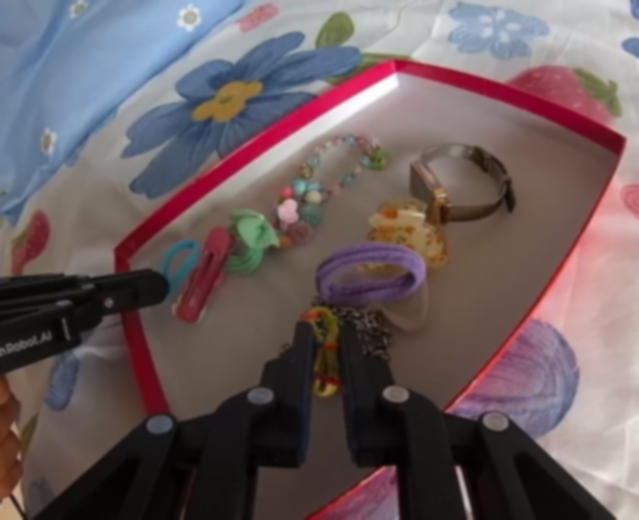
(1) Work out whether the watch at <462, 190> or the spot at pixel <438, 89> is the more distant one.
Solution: spot at pixel <438, 89>
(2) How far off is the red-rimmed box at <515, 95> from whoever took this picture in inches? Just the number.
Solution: 7.1
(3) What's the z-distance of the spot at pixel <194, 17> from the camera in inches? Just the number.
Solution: 16.7
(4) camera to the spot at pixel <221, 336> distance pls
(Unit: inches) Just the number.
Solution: 6.6
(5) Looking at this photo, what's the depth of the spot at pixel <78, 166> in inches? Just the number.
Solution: 14.1
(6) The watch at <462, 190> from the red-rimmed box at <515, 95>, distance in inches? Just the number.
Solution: 3.8
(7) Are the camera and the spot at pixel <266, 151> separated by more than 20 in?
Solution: no
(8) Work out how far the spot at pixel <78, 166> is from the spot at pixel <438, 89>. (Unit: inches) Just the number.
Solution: 18.0
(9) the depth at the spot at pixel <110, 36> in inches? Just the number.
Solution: 14.6
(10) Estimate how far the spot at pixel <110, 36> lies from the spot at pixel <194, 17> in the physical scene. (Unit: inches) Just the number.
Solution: 6.0
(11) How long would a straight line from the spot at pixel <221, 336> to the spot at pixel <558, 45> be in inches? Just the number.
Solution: 15.4
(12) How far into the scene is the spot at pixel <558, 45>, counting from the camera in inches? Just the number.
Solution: 8.3
